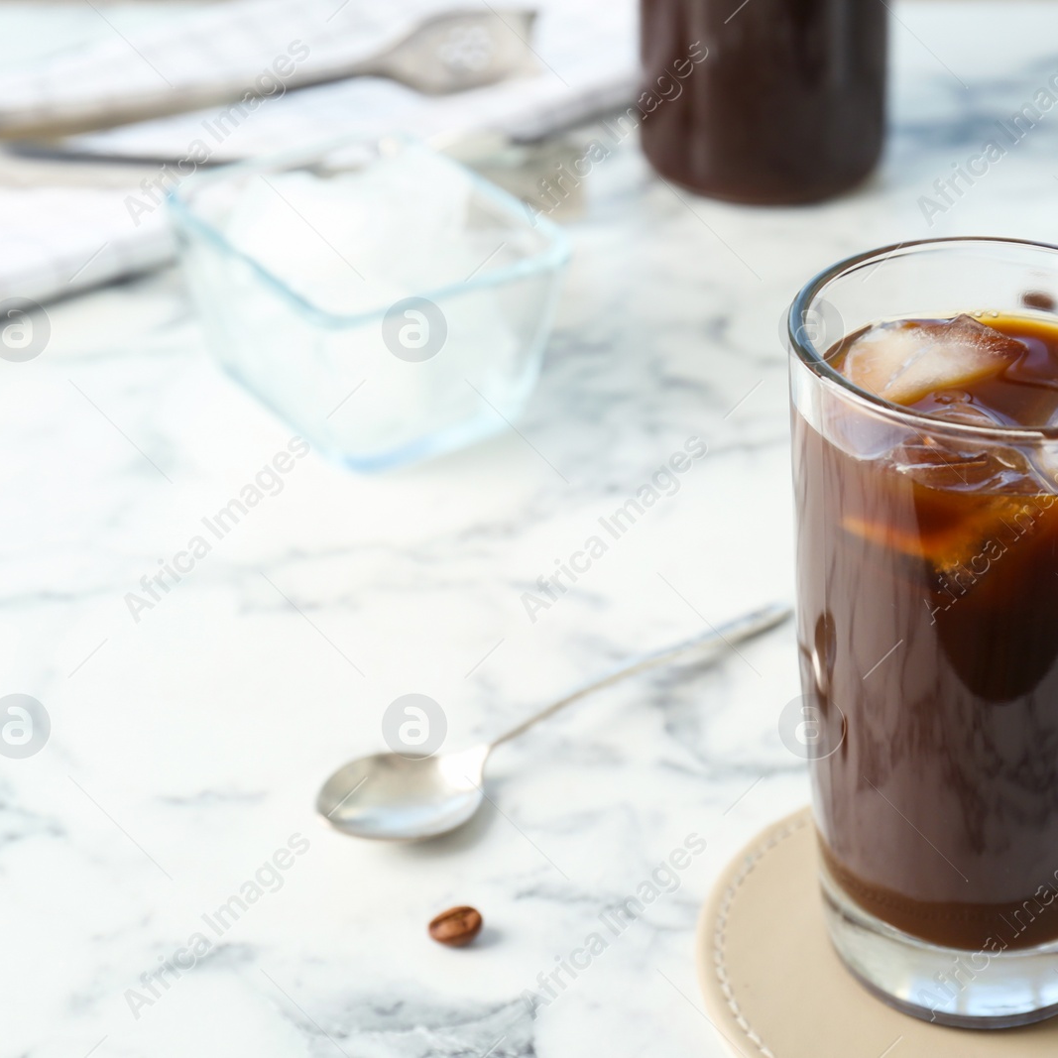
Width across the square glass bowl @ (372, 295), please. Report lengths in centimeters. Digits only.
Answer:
9.8
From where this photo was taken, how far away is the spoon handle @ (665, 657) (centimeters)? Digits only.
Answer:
52.2
